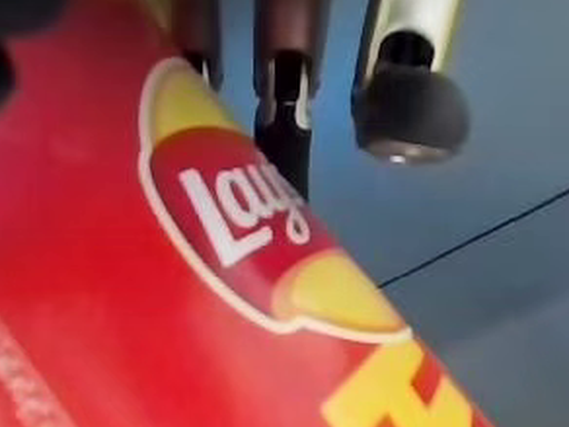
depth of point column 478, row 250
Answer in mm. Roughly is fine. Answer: approximately 258 mm
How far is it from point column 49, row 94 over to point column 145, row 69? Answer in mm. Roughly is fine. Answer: approximately 14 mm
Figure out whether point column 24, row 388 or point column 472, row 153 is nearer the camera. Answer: point column 24, row 388
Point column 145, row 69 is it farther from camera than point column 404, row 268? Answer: nope
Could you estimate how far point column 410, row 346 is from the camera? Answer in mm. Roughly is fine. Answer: approximately 88 mm
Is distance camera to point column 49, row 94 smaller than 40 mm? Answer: nope
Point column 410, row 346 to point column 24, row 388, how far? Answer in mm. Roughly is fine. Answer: approximately 51 mm
